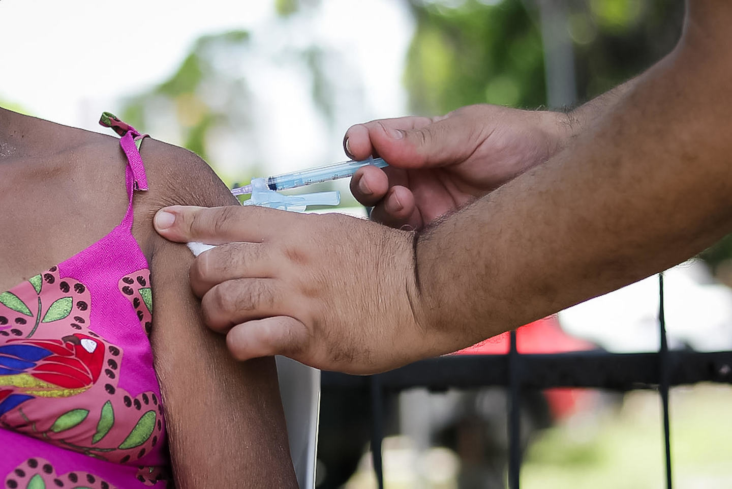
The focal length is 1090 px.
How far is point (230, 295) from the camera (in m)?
0.489
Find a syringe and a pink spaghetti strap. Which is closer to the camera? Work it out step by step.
Syringe: pixel (313, 175), depth ≈ 61.1 cm
Pink spaghetti strap: pixel (132, 159), depth ≈ 55.6 cm
Comparison: 55.6 < 61.1
Closer to the camera: pink spaghetti strap
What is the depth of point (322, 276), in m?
0.500
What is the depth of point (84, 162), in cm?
55.8
